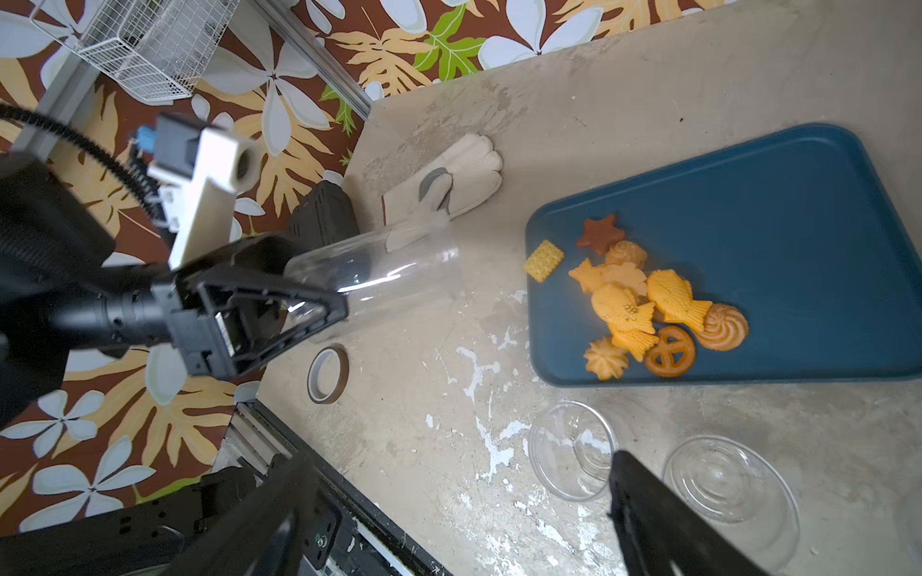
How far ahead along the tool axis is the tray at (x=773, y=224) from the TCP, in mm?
about 235 mm
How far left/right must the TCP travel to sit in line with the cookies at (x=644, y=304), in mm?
right 182 mm
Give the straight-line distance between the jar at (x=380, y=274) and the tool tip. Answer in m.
about 0.145 m
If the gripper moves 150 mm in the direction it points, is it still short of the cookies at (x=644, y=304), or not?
yes
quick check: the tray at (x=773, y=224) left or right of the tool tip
right
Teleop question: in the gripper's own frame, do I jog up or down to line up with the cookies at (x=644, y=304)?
down
